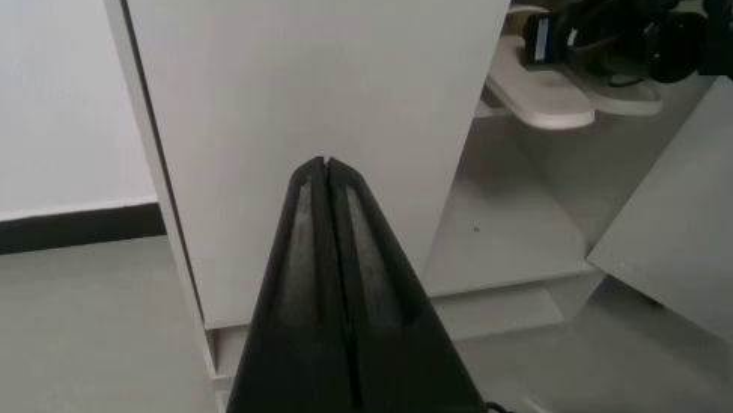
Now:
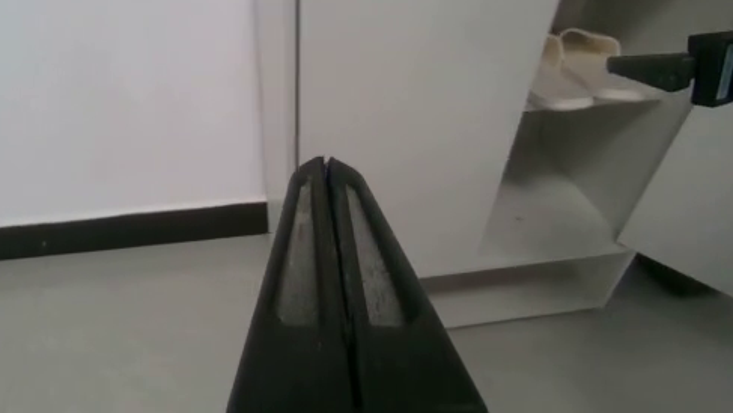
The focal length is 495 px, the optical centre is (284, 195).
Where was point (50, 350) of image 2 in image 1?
out of view
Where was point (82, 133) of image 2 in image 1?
out of view
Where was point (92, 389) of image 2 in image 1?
out of view
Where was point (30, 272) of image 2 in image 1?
out of view
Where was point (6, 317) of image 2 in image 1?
out of view
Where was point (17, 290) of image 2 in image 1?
out of view
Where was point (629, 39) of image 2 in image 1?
hidden
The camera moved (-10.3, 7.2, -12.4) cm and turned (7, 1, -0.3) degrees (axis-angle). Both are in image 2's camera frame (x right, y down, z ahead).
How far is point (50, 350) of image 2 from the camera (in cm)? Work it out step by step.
Same point in image 1: out of view, so can't triangulate
Depth by eye ≈ 65.7 cm
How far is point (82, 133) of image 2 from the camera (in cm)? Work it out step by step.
Same point in image 1: out of view, so can't triangulate
Depth by eye ≈ 66.3 cm
